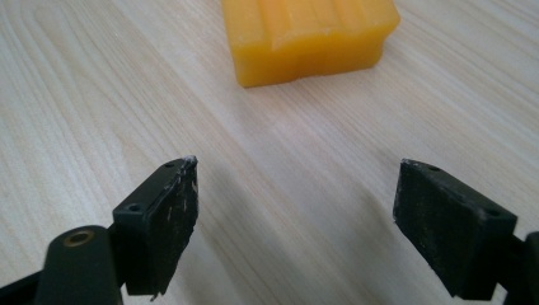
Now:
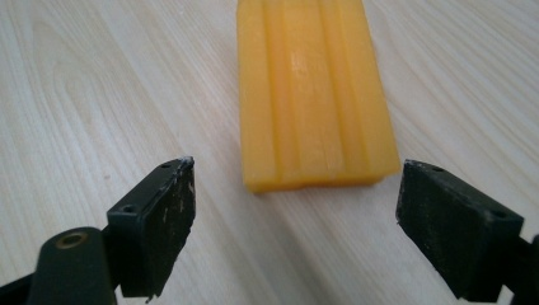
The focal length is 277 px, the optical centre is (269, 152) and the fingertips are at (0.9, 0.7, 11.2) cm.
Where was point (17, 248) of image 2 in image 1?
out of view
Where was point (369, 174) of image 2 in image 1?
[367, 29]
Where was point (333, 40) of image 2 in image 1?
out of view
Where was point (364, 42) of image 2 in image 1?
out of view
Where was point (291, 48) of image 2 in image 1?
out of view
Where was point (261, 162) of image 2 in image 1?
[247, 26]
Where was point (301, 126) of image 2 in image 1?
out of view
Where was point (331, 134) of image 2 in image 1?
out of view
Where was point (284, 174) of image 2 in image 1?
[273, 39]
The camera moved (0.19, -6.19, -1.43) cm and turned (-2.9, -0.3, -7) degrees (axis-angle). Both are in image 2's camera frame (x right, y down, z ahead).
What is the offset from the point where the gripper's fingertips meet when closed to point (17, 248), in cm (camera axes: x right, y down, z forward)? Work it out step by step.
Same point in image 1: out of view, so can't triangulate
Depth by eye ~ 13.9 cm
Right of the camera = (x - centre x) * depth / focal length = (17 - 269) * 13.9 / 277 = -12.6 cm
Down from the camera = (y - centre y) * depth / focal length = (248 - 152) * 13.9 / 277 = 4.8 cm
Offset = (right, down, depth) - fingertips = (-12.6, 4.8, 13.9) - (0.9, 0.7, 11.2) = (-13.5, 4.1, 2.7) cm
Between the fingers? no
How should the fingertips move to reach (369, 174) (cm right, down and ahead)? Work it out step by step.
Same point in image 1: (367, 29)
Lens distortion: small
Corrected for the turn = (367, 29) rotated by (2.9, 0.3, 7) degrees = (386, 25)
Parallax in y = 25 - 174 = -149 px
Pixels from centre = 25 - 152 = -127 px
Depth = (focal length * move down - pixels from centre * move ahead) / parallax = (277 * (-6.19) - (-127) * (-1.43)) / (-149) = (-1714.63 - 181.61) / (-149) = -1896.24 / (-149) = 12.7 cm
Right of the camera = (x - centre x) * depth / focal length = (369 - 269) * 12.7 / 277 = 4.6 cm
Down from the camera = (y - centre y) * depth / focal length = (174 - 152) * 12.7 / 277 = 1.0 cm
Offset = (right, down, depth) - fingertips = (4.6, 1.0, 12.7) - (0.9, 0.7, 11.2) = (3.7, 0.3, 1.5) cm
Between the fingers? maybe
